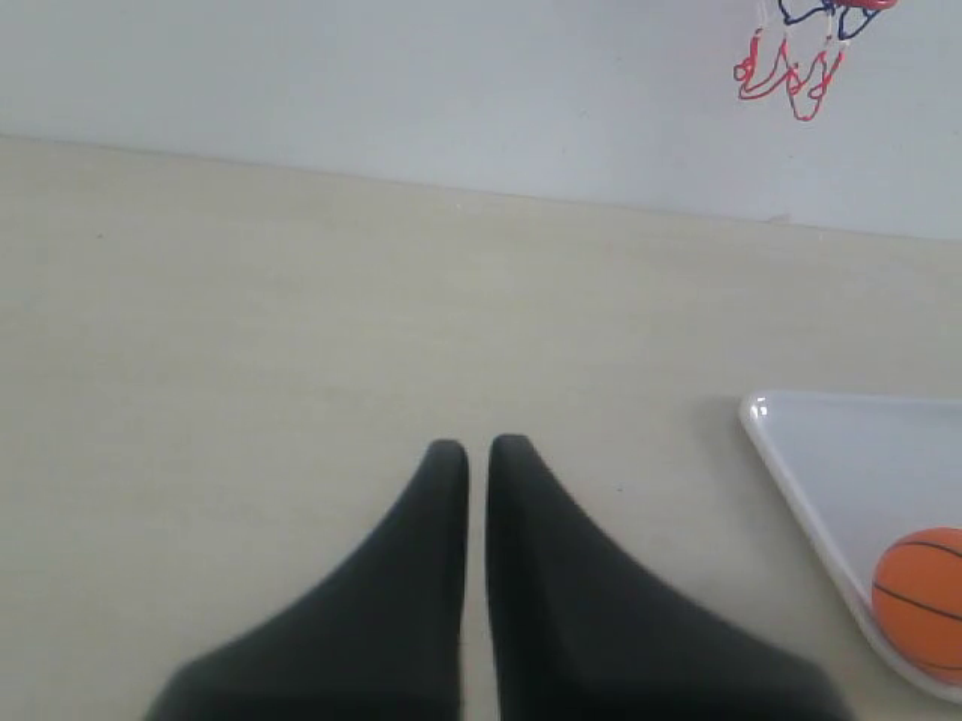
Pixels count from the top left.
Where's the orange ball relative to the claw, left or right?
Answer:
right
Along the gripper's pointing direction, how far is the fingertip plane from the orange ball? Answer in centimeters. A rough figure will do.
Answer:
about 14 cm
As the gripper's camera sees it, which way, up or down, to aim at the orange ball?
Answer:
down
